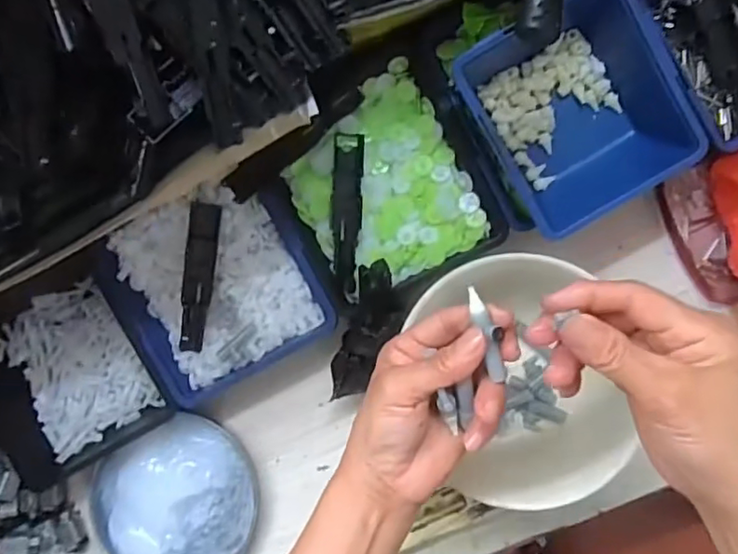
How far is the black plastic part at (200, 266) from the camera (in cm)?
45.3
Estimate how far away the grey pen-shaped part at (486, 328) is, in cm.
29.4
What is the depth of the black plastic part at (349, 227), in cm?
44.0
